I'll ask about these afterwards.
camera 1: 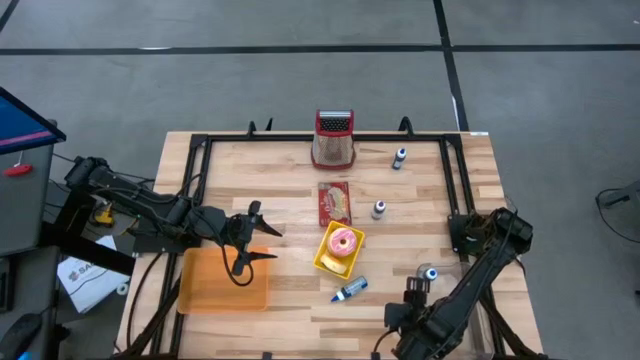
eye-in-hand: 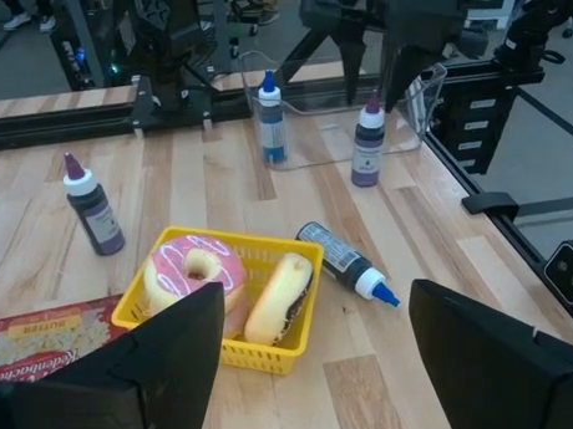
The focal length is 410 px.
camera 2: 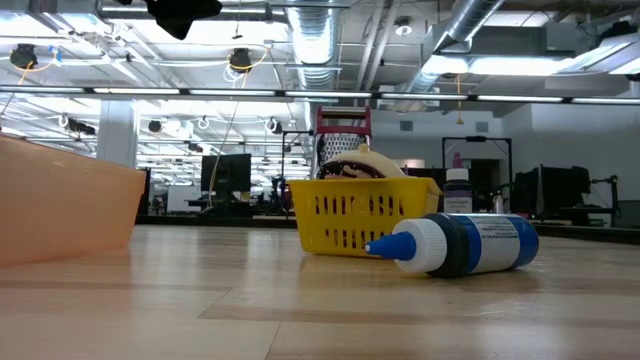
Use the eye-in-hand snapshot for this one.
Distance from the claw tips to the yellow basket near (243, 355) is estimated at 0.22 m.
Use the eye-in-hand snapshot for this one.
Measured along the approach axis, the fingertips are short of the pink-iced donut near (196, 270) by 0.21 m.
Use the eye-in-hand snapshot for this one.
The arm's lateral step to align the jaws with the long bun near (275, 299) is 0.02 m left.
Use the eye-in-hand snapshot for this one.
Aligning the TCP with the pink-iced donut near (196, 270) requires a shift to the left.
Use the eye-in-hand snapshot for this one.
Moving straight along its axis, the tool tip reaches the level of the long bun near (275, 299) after 0.17 m.
